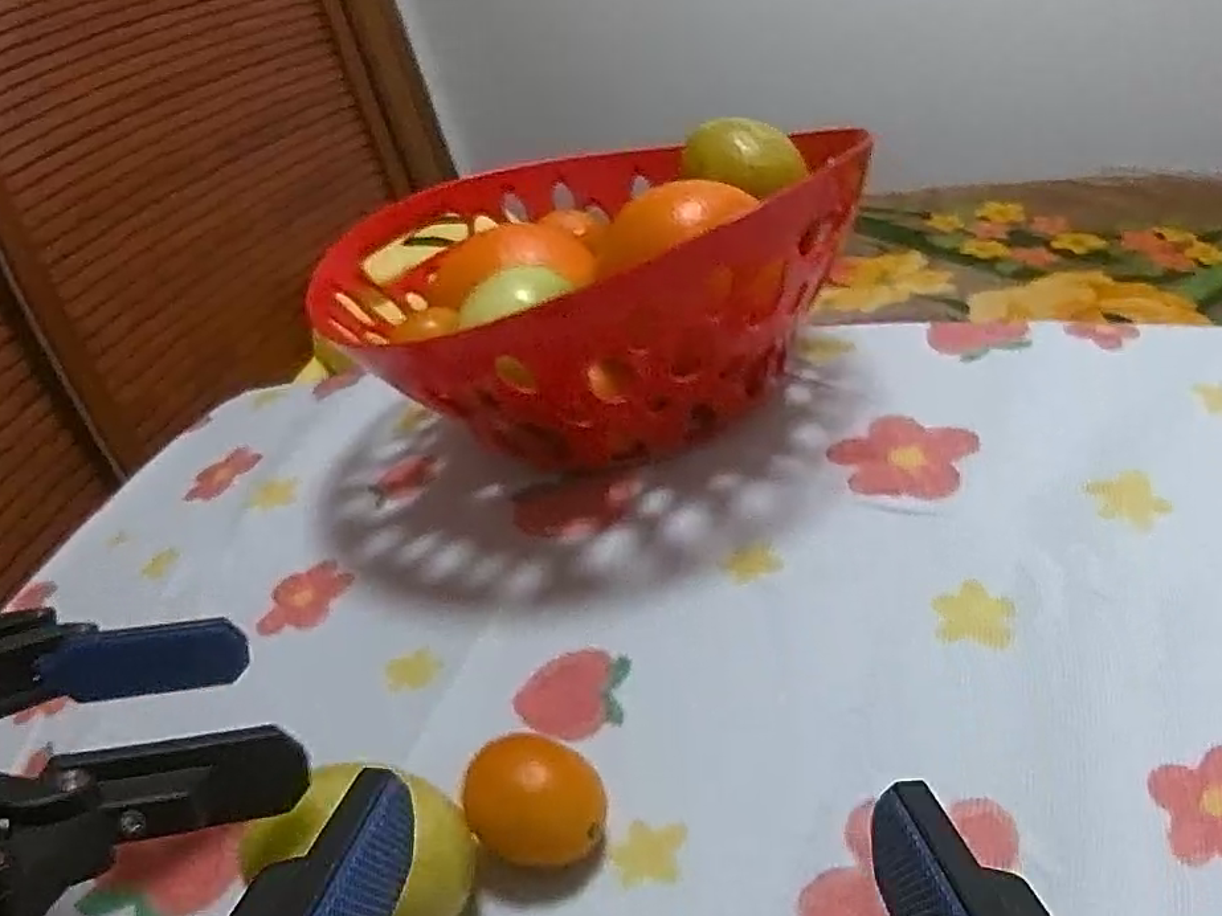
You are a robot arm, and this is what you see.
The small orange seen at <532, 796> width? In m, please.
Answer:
Approximately 0.034 m.
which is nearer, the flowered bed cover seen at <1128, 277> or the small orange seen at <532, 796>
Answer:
The closer one is the small orange.
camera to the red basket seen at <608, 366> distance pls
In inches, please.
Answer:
I'd say 10.1 in.
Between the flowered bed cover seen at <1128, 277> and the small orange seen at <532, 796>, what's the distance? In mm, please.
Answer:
Roughly 1079 mm.
